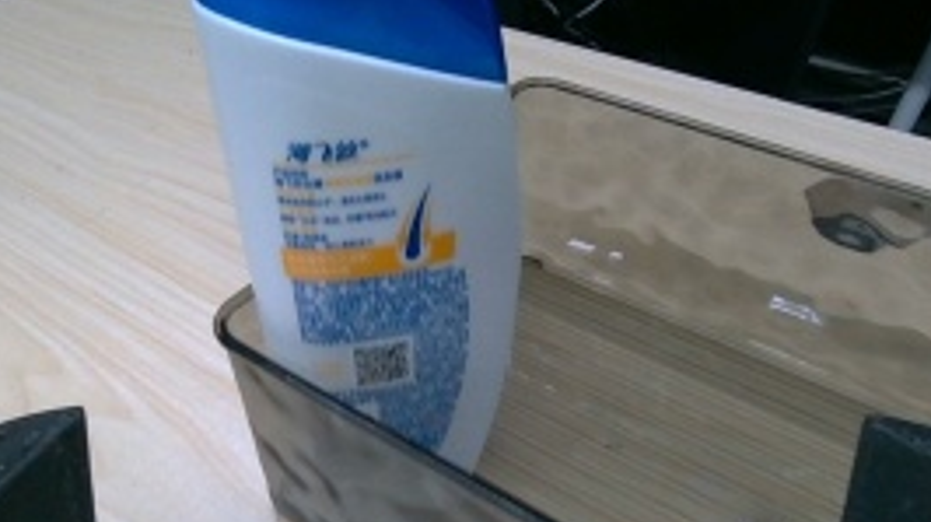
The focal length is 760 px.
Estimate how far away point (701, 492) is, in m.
0.23
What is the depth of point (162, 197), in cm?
35.3
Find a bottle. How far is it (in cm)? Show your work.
Pixel: (383, 180)
Opposite edges: (242, 224), (516, 185)
Apparent size = sqrt((516 - 242)**2 + (224 - 185)**2) = 277 px
True size ~ 5.5 cm
Distance = focal length * true size / apparent size = 760 * 5.5 / 277 = 15.1 cm
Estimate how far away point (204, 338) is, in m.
0.29
